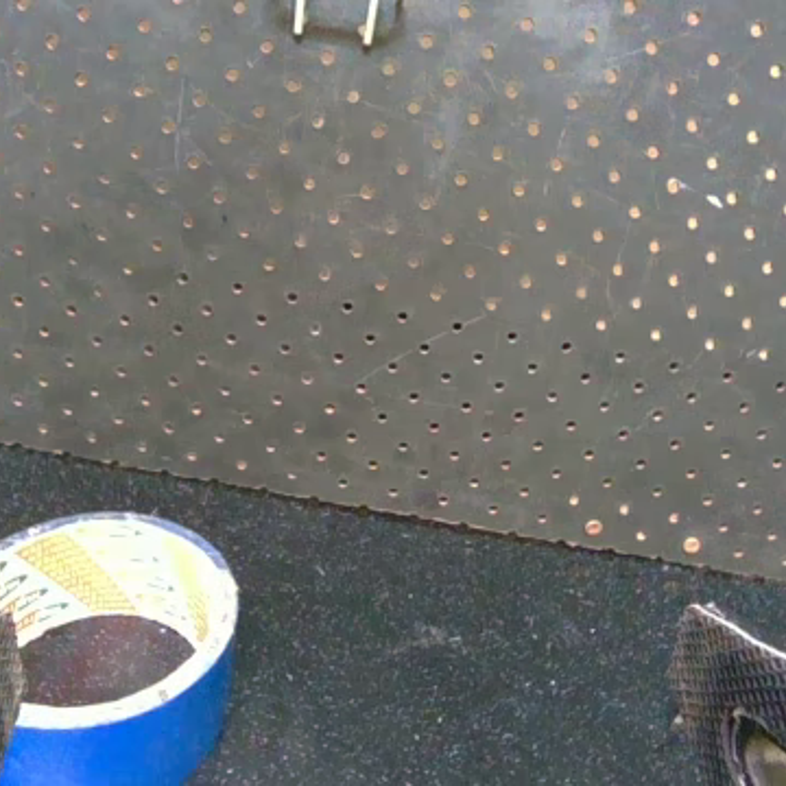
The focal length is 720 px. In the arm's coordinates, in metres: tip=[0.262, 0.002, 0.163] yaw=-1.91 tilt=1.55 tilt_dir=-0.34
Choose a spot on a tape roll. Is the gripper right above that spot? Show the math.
Tape roll: at (92, 634)
Spot straight below the gripper: below the image
Error right in the image ≈ -0.077 m
Error up in the image ≈ 0.115 m
Image right, in the arm's axes = (cos(yaw), sin(yaw)) = (cos(-1.91), sin(-1.91)) = (-0.333, -0.943)
Image up, in the arm's axes = (-sin(yaw), cos(yaw)) = (0.943, -0.333)
Move = error right × image right + error up × image up = -0.077 × (-0.333, -0.943) + 0.115 × (0.943, -0.333) = (0.134, 0.034) m
Target = tip + move = (0.262, 0.002) + (0.134, 0.034) = (0.396, 0.036) m
Distance to move = √(0.134² + 0.034²) = 0.138 m
Lined up (within 0.02 m)? 0.138 ≥ 0.02, so no
